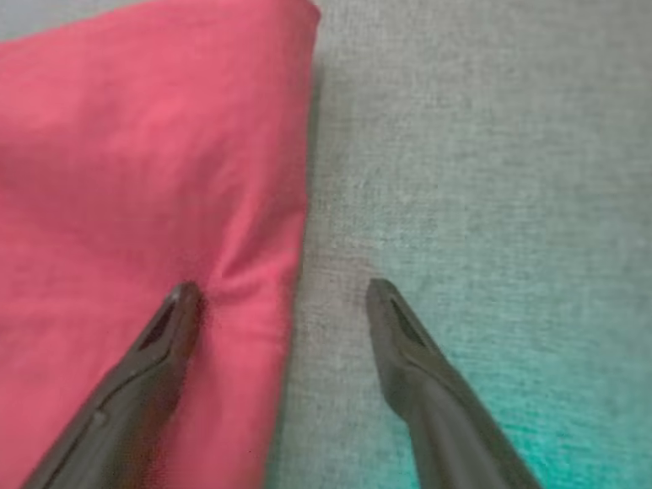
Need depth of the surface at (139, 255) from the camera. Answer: 99mm
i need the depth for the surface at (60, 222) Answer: 97mm
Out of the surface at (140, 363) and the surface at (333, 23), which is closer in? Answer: the surface at (140, 363)
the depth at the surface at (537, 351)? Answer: 92mm
